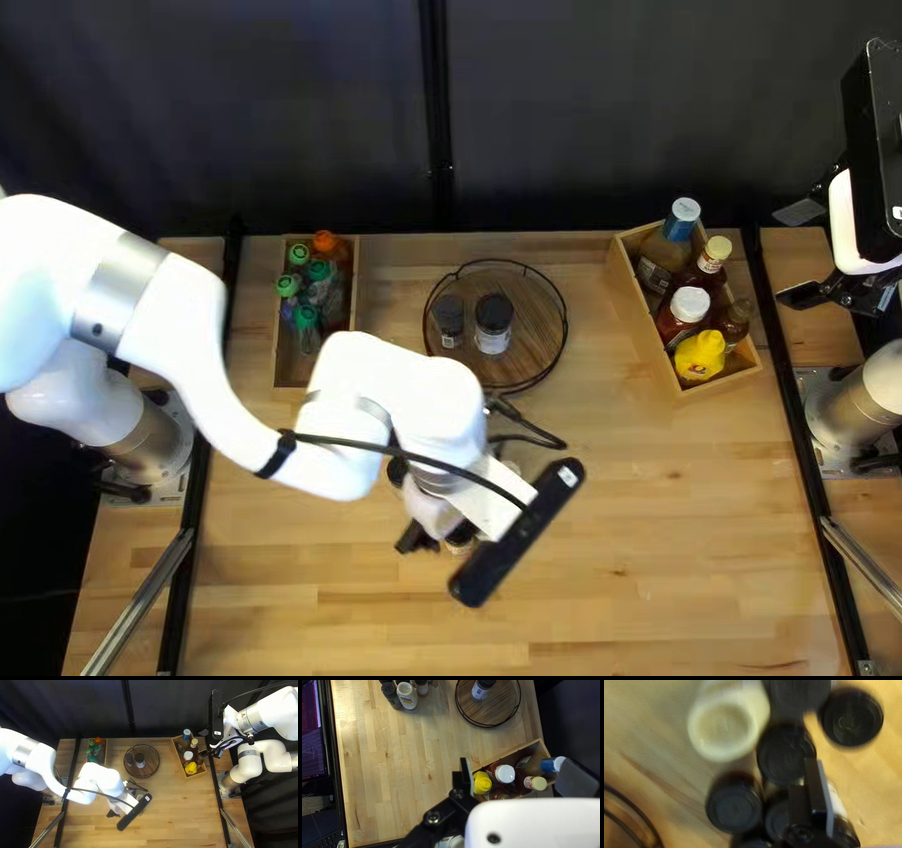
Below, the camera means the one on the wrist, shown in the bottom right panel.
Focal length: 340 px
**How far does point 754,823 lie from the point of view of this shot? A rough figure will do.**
0.26 meters

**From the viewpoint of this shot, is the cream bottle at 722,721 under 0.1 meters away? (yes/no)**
No

